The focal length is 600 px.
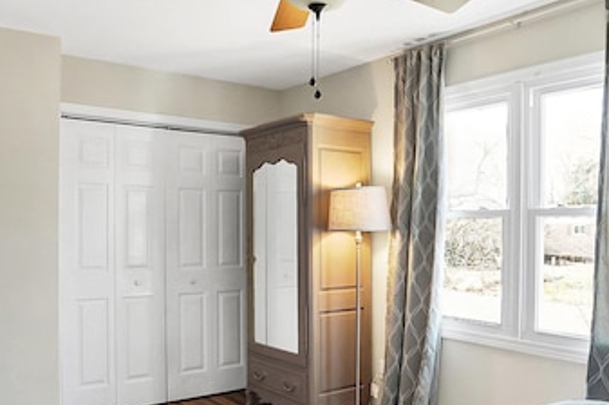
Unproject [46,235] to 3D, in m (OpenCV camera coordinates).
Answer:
(-1.57, 0.21, 3.69)

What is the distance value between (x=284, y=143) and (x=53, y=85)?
149cm

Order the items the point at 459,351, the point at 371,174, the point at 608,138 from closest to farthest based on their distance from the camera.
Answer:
the point at 608,138, the point at 459,351, the point at 371,174

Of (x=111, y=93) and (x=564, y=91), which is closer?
(x=564, y=91)

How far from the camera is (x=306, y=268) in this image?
389 centimetres

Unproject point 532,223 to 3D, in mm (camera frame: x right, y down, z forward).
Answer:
(1228, 114, 3219)

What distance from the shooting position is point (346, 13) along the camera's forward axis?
3.26 meters

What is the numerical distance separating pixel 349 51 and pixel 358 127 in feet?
1.65

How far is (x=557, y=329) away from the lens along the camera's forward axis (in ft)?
10.1

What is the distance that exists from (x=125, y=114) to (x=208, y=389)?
2.20m

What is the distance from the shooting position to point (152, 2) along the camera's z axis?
3.15 meters

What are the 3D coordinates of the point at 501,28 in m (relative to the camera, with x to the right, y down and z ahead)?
(1.09, -0.96, 3.33)

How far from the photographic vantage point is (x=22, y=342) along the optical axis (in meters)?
3.60

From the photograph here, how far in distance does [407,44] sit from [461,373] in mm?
2031

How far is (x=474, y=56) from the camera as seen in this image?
11.5 feet

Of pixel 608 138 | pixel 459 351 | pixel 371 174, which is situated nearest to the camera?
pixel 608 138

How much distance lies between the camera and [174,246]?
4.58 metres

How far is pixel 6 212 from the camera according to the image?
3.57 meters

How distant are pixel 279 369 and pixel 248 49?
2.16 meters

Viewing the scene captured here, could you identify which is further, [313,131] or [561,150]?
[313,131]

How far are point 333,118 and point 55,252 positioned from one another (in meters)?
1.94

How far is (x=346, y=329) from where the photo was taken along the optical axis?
3994mm

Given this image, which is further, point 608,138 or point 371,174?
point 371,174
